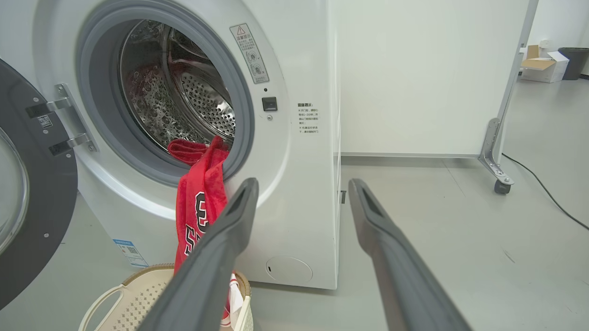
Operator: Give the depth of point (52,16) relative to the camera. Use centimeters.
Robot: About 31.6 cm.
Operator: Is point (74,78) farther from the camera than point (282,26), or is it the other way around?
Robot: The farther one is point (74,78).
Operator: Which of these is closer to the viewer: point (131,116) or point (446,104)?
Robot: I'd say point (131,116).
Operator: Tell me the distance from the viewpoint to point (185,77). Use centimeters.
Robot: I'd say 68.1 cm.
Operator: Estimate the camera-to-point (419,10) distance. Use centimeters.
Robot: 69.1 cm from the camera.
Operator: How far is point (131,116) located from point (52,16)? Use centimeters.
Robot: Close to 18.9 cm.
